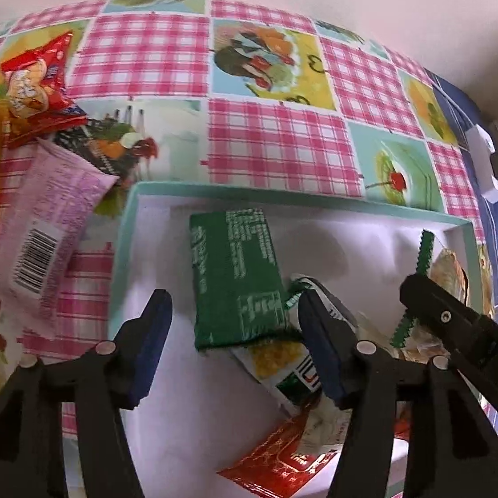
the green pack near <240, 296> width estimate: 0.04 metres
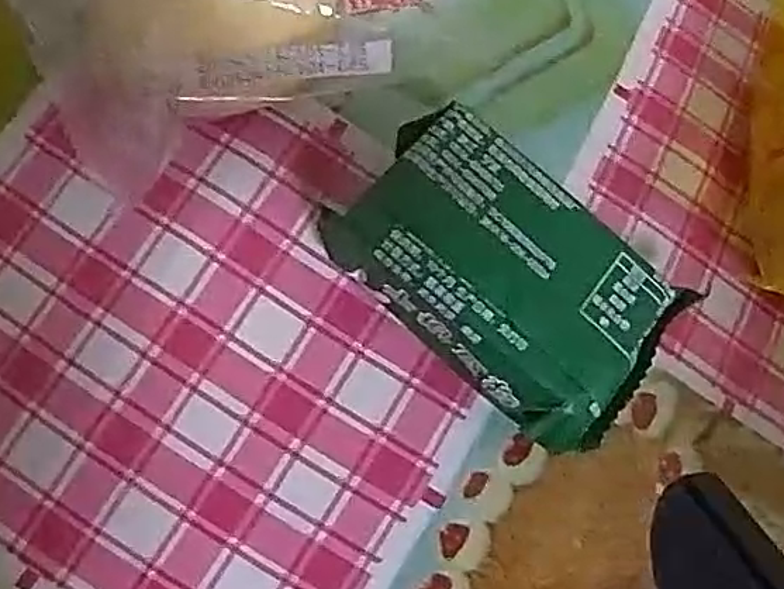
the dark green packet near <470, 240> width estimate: 0.05 metres
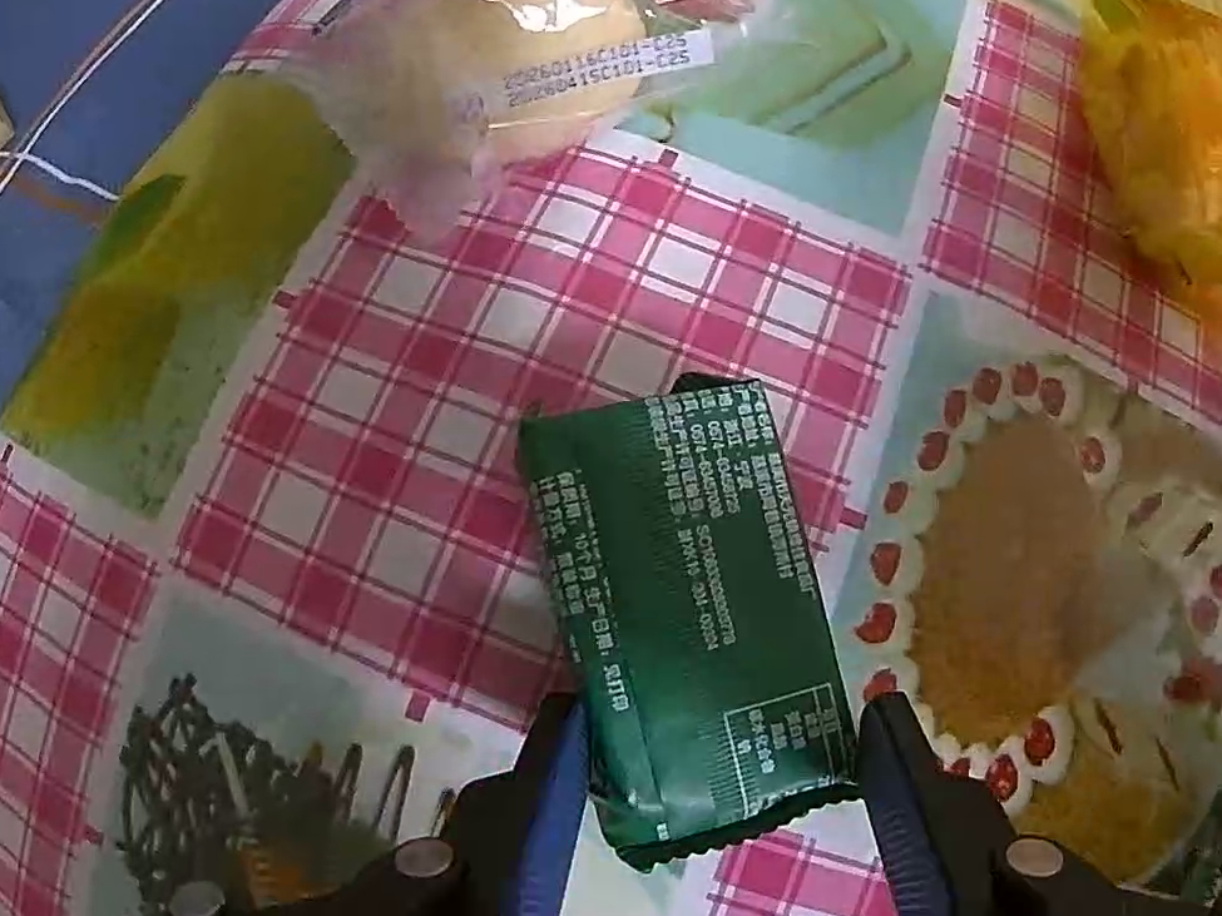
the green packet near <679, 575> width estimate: 0.04 metres
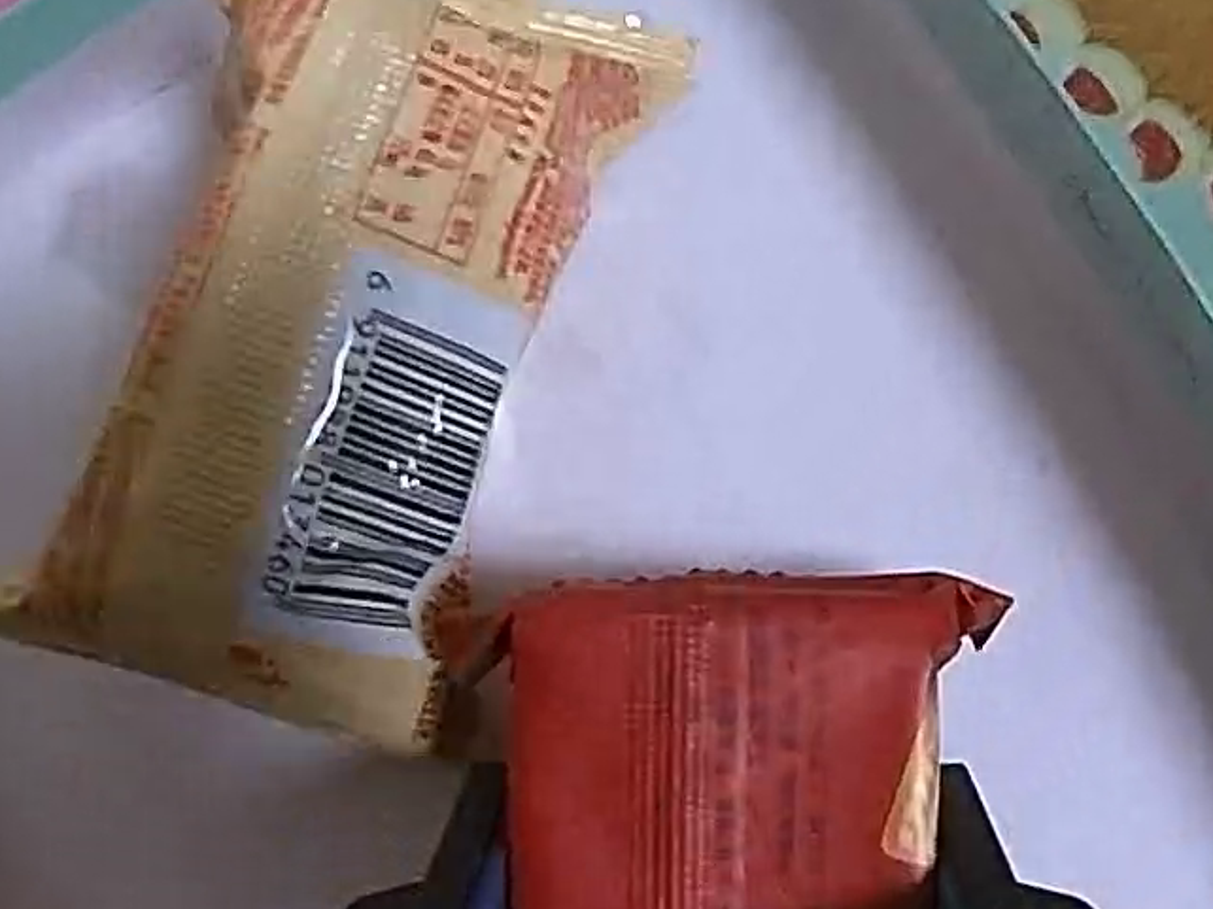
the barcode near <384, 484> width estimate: 0.02 metres
